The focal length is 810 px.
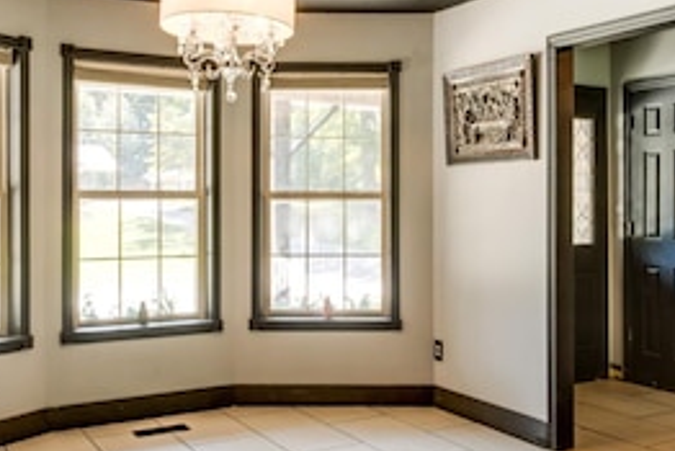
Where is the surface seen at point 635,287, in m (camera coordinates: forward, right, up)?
(5.82, 2.17, -0.45)

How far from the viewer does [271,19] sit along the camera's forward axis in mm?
3118

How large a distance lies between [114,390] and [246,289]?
97 centimetres

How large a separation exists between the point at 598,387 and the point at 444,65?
2549 mm

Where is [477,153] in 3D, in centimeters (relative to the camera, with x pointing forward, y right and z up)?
(467, 82, 42)

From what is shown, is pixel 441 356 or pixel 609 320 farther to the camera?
pixel 609 320

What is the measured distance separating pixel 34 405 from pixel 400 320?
7.08 ft

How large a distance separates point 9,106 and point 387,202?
2.24 metres

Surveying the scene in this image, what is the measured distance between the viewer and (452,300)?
16.2 feet

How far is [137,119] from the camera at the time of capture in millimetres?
4923

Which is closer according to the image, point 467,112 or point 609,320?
point 467,112

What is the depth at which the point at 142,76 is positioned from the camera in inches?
192

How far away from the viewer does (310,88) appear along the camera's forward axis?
16.8 feet

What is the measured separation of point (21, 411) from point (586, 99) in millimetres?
4232

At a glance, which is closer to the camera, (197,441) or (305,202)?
(197,441)

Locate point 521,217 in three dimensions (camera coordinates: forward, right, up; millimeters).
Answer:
(4410, 1016, 44)

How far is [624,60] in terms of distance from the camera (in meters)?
5.83

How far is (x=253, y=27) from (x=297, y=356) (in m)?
2.52

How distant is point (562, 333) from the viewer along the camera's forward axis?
4203mm

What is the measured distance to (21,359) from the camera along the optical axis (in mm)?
4455

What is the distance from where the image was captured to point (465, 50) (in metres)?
4.80
